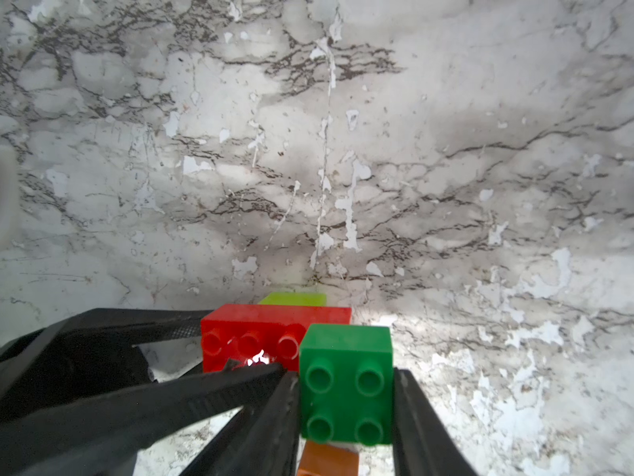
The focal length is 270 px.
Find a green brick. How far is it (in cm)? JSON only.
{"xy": [345, 354], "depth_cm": 8.4}
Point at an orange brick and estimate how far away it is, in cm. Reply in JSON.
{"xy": [327, 460], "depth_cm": 14.3}
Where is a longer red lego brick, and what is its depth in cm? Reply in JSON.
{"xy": [242, 329], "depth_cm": 10.9}
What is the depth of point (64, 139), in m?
0.16
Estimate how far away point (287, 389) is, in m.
0.08
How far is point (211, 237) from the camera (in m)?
0.15
